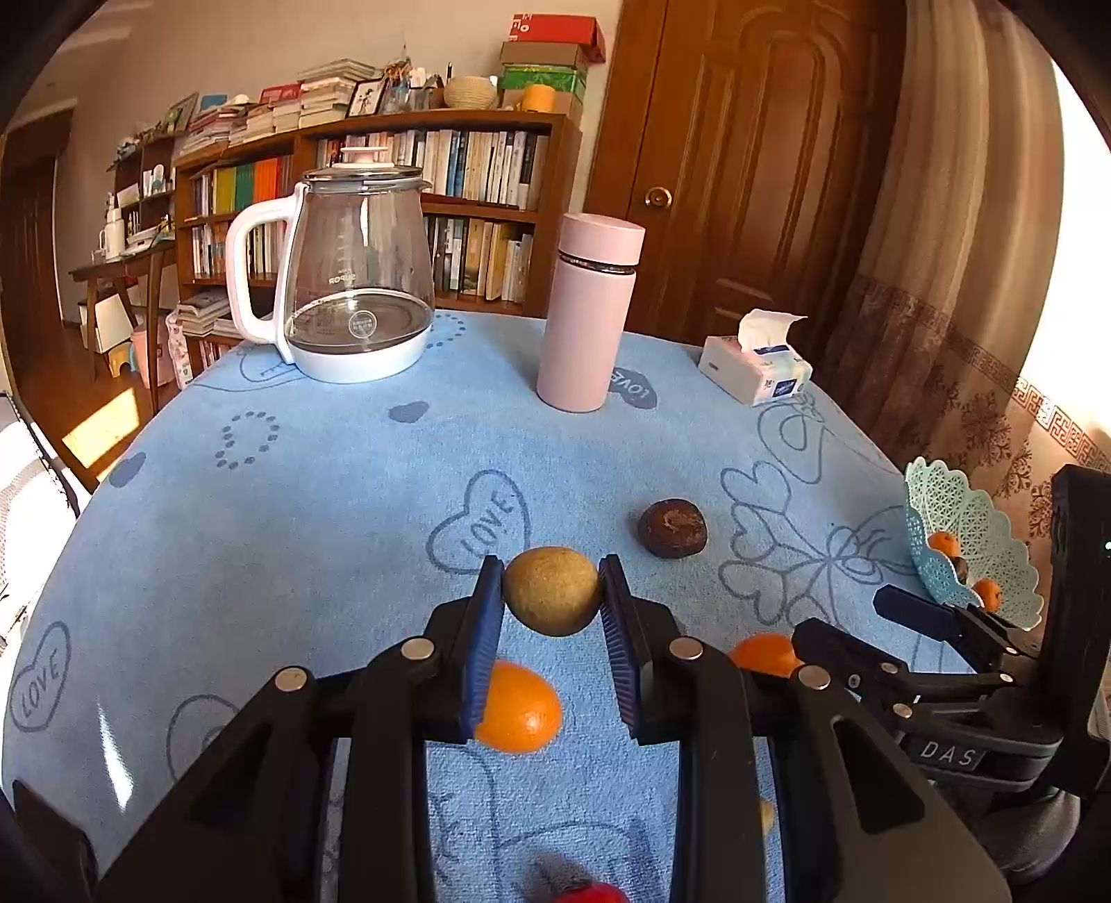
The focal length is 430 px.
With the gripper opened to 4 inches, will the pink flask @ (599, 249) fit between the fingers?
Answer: yes
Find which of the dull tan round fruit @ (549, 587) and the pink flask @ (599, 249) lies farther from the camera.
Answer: the pink flask
